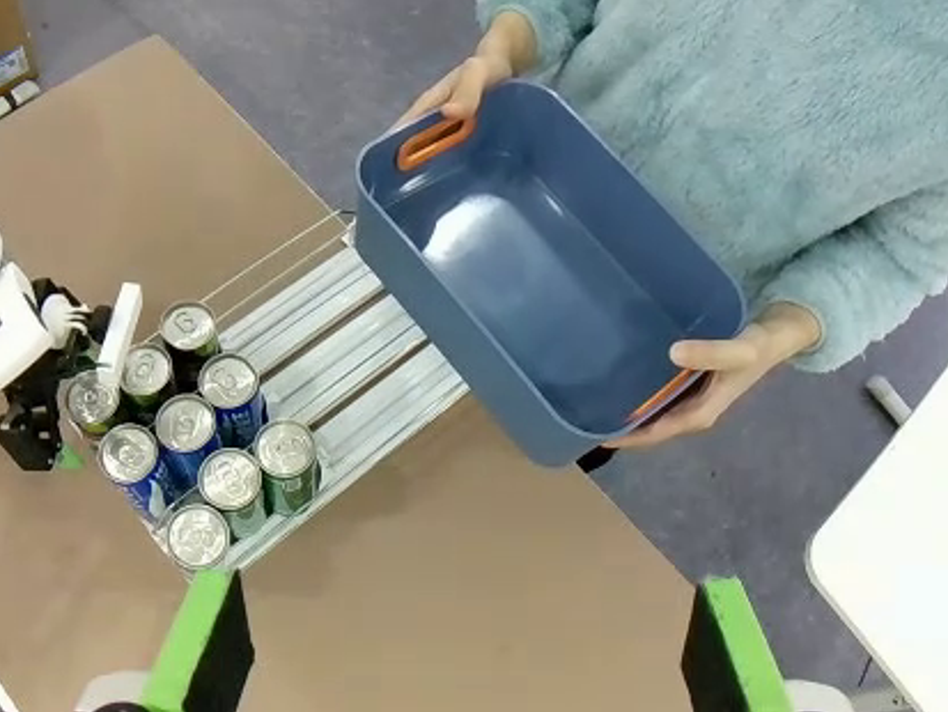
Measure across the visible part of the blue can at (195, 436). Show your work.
True size ~ 4.9 cm
Opposite edges: (162, 453), (214, 427)
Size in pixels = sqrt((214 - 162)**2 + (453 - 427)**2) = 58 px
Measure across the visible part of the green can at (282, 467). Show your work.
True size ~ 4.8 cm
Opposite edges: (262, 473), (317, 459)
Size in pixels = sqrt((317 - 262)**2 + (473 - 459)**2) = 57 px
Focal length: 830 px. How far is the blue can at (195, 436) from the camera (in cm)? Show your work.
Distance = focal length * true size / size in pixels = 830 * 4.9 / 58 = 70.1 cm
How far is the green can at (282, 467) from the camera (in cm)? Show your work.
Distance = focal length * true size / size in pixels = 830 * 4.8 / 57 = 69.9 cm
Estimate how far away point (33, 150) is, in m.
0.923
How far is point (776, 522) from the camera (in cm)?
183.3
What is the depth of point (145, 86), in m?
0.988
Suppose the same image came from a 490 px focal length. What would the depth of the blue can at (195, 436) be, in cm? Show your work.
Distance = focal length * true size / size in pixels = 490 * 4.9 / 58 = 41.4 cm
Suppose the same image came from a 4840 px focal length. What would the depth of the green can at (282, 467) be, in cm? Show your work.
Distance = focal length * true size / size in pixels = 4840 * 4.8 / 57 = 407.6 cm
